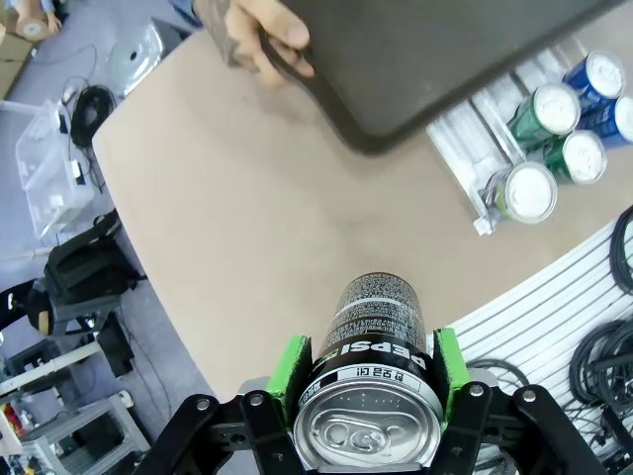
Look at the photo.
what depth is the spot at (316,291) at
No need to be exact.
~20 in
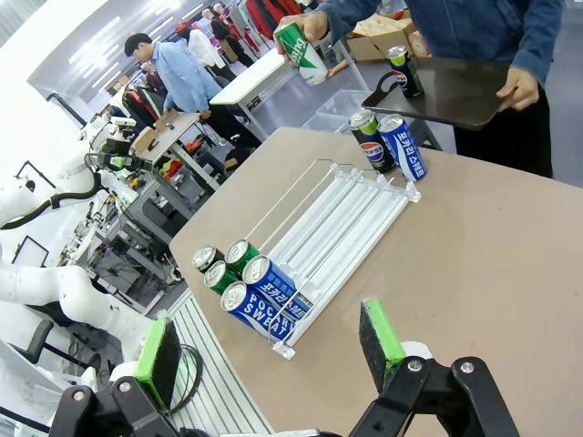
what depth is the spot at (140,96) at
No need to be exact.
~145 in
